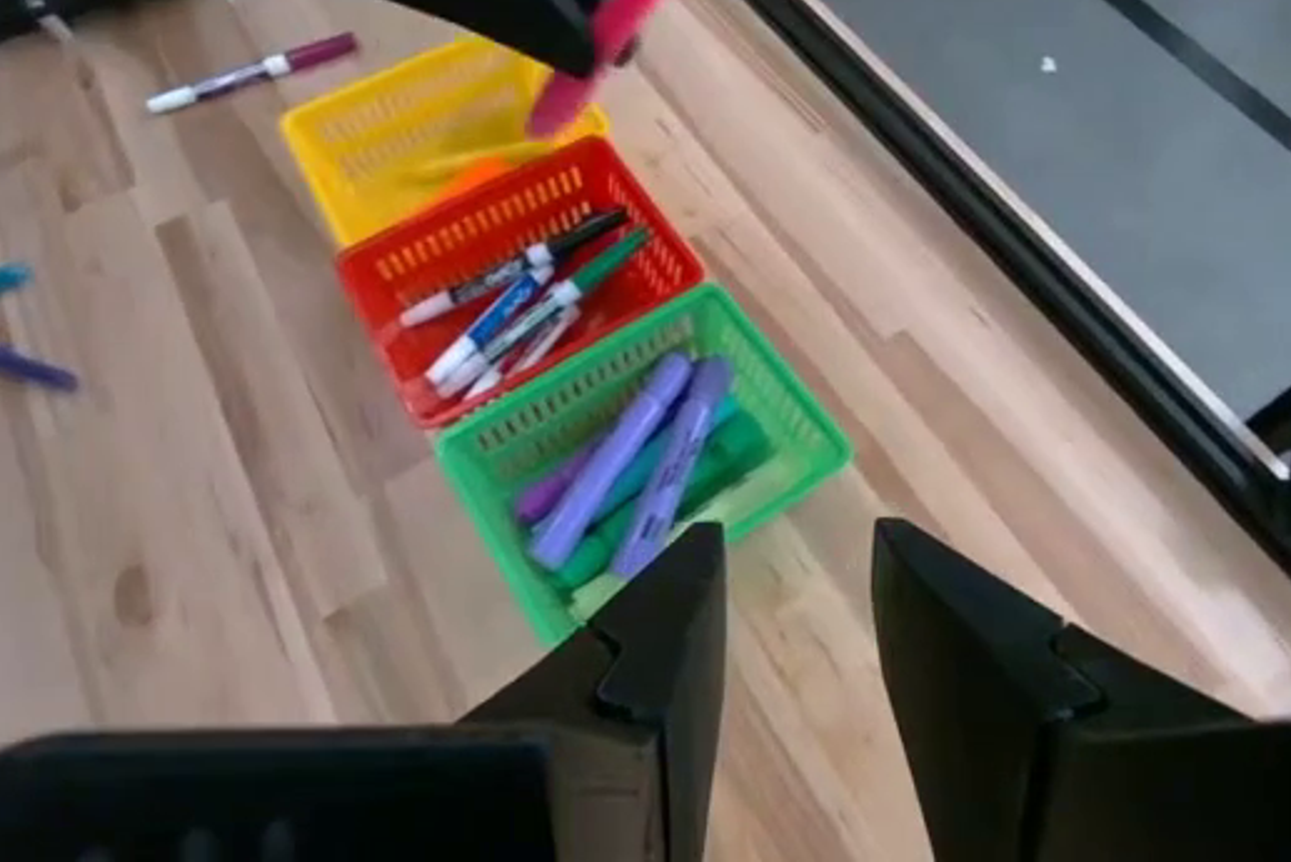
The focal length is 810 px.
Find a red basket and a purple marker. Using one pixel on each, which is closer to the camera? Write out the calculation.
Red basket: at (445, 246), depth ≈ 42.6 cm
Purple marker: at (568, 523), depth ≈ 35.8 cm
Depths: 35.8 < 42.6
Closer: purple marker
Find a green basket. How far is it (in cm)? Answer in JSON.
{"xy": [533, 426], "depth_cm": 38.2}
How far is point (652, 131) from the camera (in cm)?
51.0
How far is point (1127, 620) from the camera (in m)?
0.372
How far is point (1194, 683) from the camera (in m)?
0.359
